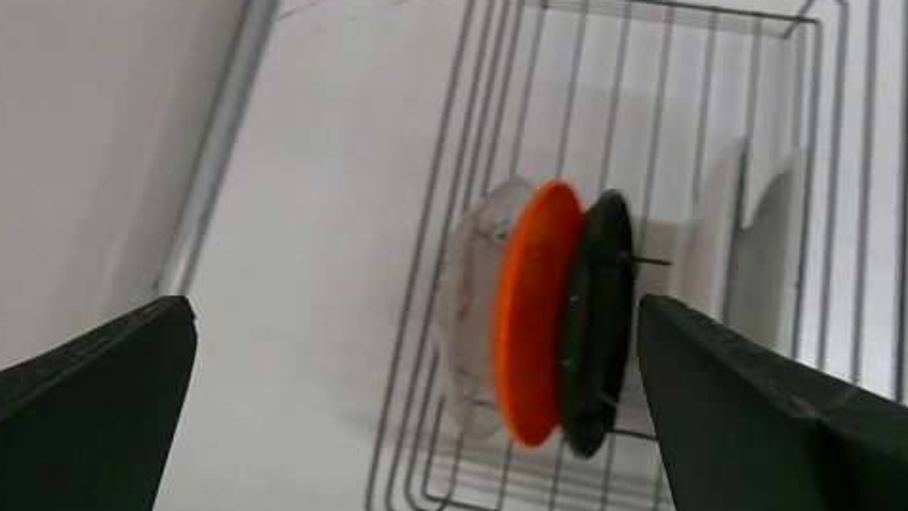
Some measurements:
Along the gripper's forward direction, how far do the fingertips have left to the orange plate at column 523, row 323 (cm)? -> 11.3 cm in the pointing direction.
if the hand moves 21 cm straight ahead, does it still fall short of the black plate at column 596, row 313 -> no
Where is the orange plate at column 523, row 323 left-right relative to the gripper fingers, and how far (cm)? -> Just about 4.8 cm to the right.
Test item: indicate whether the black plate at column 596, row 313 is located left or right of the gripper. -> For the black plate at column 596, row 313, it's right.
